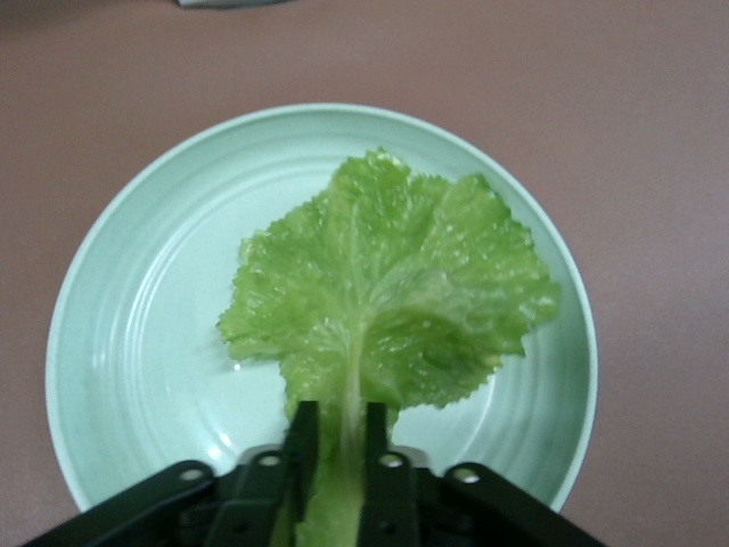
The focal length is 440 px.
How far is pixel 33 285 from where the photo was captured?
0.183 m

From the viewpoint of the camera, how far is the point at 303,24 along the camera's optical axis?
25.4cm

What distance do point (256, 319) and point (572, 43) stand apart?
25.1 centimetres

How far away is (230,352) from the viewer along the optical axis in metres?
0.170

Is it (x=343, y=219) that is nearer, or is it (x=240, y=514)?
(x=240, y=514)

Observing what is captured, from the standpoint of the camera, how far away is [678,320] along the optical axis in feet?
0.664

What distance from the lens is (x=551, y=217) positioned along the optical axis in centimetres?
21.8

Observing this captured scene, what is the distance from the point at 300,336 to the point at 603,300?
0.458 feet

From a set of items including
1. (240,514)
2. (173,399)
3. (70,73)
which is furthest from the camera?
(70,73)

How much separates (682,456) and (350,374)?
0.142 meters

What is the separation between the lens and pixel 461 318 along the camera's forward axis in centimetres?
16.9

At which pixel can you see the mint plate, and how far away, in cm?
(137,341), 16.6 cm

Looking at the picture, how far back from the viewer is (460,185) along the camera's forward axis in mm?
193

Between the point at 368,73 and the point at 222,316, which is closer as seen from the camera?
the point at 222,316

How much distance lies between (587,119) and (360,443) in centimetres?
21.5

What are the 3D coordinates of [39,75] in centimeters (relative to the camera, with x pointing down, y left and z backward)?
(-10.3, 16.8, -22.4)

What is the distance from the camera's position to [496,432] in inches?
6.72

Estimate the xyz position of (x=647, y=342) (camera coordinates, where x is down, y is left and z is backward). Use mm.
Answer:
(29, -126, -197)

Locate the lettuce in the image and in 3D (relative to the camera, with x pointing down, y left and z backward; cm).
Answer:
(387, 286), at (0.3, -0.8, -17.3)
